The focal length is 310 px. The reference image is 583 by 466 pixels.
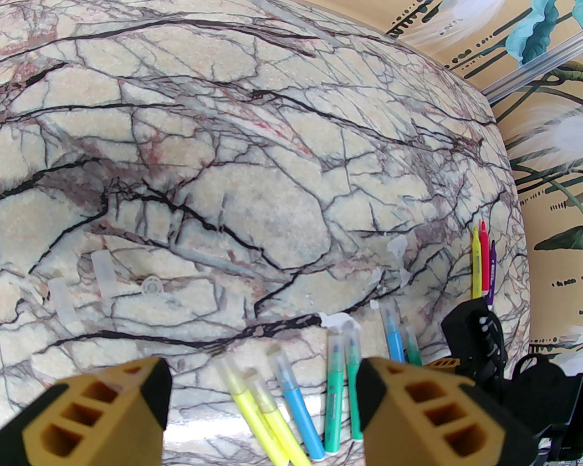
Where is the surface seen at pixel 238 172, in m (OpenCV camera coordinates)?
(-0.023, -0.045, 0.266)

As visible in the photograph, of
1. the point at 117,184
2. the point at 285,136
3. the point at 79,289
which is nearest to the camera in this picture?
the point at 79,289

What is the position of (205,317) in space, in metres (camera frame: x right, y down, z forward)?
(-0.047, 0.074, 0.229)

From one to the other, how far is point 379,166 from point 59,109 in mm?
346

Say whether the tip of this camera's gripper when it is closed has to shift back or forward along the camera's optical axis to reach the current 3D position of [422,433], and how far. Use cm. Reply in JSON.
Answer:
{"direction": "back", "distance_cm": 4.5}

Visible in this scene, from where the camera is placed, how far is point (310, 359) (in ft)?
0.831

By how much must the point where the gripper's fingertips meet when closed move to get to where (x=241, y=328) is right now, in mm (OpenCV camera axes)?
(-14, 40, 146)

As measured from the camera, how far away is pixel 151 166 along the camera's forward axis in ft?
0.783

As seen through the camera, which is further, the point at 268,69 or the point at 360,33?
the point at 360,33

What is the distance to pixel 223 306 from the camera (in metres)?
0.237

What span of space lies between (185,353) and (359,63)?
16.33 inches

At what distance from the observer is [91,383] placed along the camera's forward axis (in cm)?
6.5

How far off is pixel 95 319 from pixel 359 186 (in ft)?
0.926

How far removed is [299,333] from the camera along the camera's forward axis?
0.255m

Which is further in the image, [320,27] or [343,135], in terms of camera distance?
[320,27]

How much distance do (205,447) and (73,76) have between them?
36.3 centimetres

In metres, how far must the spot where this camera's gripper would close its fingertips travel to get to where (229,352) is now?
0.151

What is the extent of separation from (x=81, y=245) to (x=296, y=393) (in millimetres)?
214

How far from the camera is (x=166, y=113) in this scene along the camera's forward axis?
25.3cm

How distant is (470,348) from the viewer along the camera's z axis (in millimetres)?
196

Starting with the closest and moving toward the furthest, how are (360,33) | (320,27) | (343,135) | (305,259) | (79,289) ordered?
(79,289)
(305,259)
(343,135)
(320,27)
(360,33)

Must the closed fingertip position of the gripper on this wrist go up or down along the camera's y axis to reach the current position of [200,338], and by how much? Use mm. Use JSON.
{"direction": "down", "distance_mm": 45}

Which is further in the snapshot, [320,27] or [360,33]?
[360,33]

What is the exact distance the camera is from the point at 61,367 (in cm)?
17.5

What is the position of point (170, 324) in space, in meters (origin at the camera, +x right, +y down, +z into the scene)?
(-0.073, 0.078, 0.218)

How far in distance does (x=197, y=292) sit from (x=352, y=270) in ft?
0.495

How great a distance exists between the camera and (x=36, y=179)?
19.7 cm
